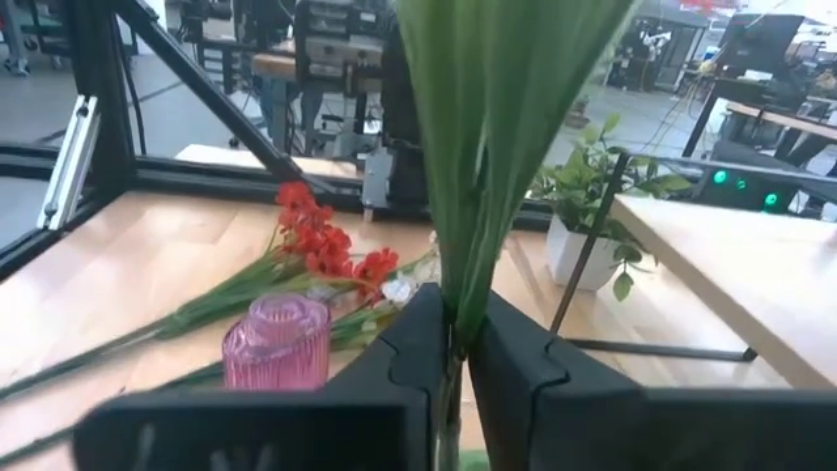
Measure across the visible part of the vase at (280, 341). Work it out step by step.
True span ≈ 6.0 cm
Edges: (224, 340), (328, 343)
Span in the image = √((328 - 224)² + (343 - 340)²) = 104 px
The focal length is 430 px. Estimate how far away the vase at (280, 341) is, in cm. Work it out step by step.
Distance = focal length × true span / span in the image = 430 × 6.0 / 104 = 24.8 cm
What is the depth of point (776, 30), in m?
3.100
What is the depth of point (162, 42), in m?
0.438
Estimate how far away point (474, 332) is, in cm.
9.4
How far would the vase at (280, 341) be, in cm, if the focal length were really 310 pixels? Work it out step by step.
Distance = focal length × true span / span in the image = 310 × 6.0 / 104 = 17.9 cm
